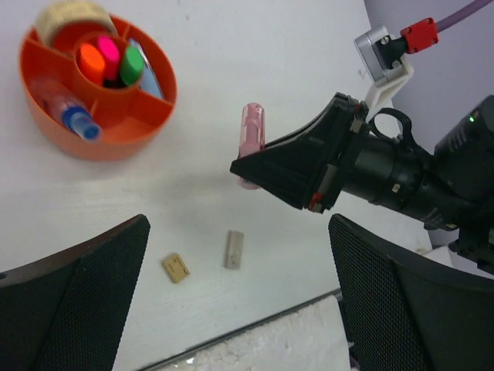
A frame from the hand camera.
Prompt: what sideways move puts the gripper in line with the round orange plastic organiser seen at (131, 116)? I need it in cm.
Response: 13.7 centimetres to the left

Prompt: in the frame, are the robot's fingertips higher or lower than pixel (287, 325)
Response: higher

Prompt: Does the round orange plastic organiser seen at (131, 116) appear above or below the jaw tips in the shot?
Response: above

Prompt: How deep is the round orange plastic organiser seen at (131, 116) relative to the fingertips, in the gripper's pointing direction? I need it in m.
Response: 0.230 metres

